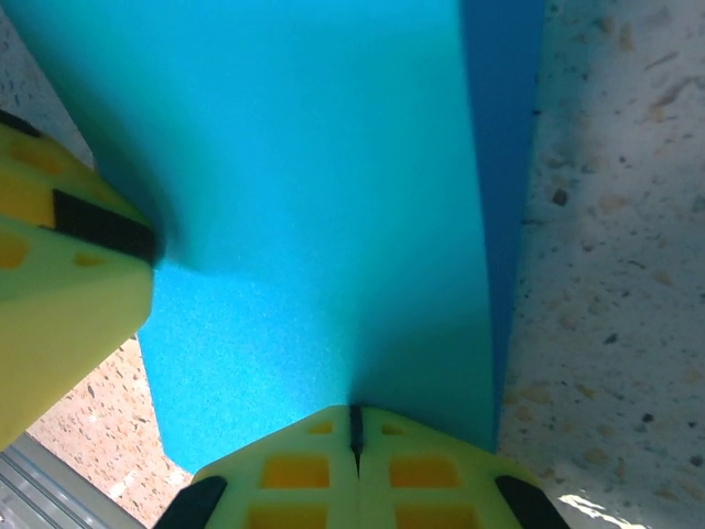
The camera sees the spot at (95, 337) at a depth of 8 centimeters.
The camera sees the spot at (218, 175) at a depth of 9 centimeters.
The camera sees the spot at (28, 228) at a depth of 7 centimeters.
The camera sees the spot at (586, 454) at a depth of 7 centimeters.
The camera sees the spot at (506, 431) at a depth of 8 centimeters.
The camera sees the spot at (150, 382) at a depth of 13 centimeters.
